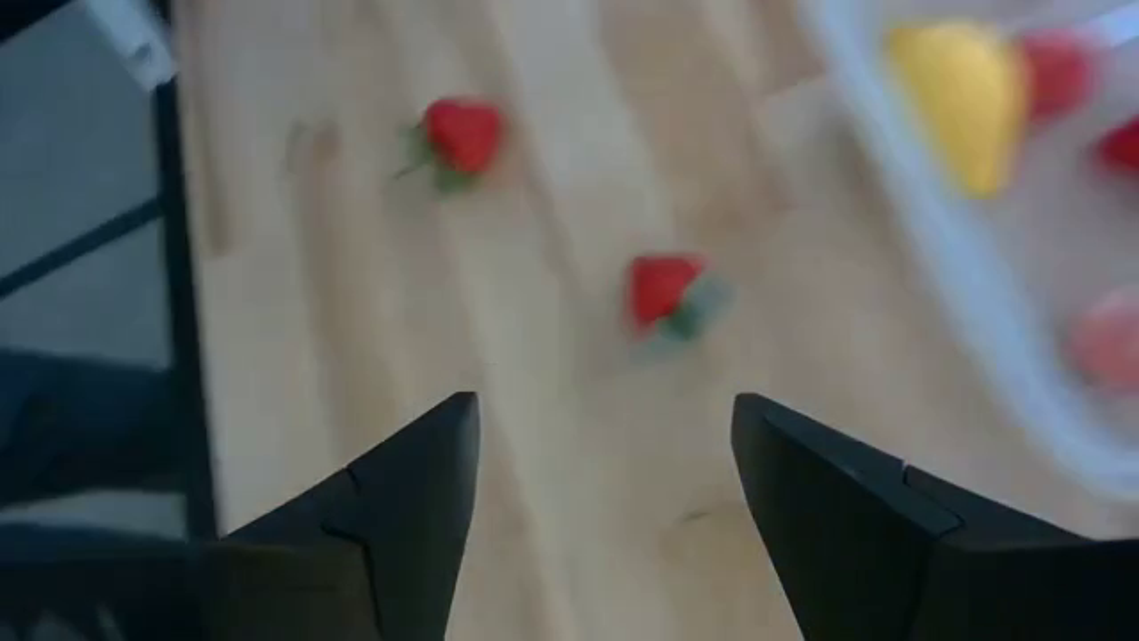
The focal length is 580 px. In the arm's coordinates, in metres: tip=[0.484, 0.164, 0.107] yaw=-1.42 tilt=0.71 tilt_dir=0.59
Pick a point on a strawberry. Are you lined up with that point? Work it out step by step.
Strawberry: pixel (662, 289)
Going straight down, the gripper lands at: (700, 449)
Error right in the picture ~ -0.006 m
Error up in the picture ~ 0.053 m
Picture right, in the arm's axes = (cos(yaw), sin(yaw)) = (cos(-1.42), sin(-1.42)) = (0.150, -0.989)
Picture up, in the arm's axes = (-sin(yaw), cos(yaw)) = (0.989, 0.150)
Move = error right * picture right + error up * picture up = -0.006 * (0.150, -0.989) + 0.053 * (0.989, 0.150) = (0.052, 0.014) m
Target = tip + move = (0.484, 0.164) + (0.052, 0.014) = (0.536, 0.178) m
Length of the move = sqrt(0.052**2 + 0.014**2) = 0.054 m
Lined up (within 0.02 m)? 0.054 >= 0.02, so no
